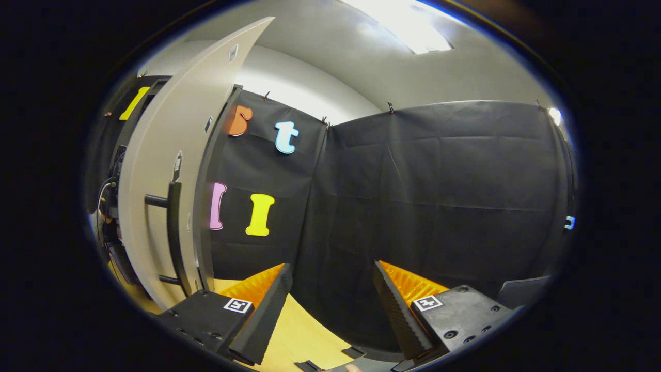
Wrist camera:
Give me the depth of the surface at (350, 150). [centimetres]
The camera is 102.4cm from the surface at (350, 150).

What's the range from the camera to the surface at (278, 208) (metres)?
Looks like 0.992m.

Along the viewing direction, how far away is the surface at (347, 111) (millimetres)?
Close to 1637mm.

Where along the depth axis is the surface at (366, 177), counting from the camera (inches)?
35.4in or so.

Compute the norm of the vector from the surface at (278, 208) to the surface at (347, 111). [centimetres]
That's roughly 138.8cm.

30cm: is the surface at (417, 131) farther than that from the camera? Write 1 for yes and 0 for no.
1

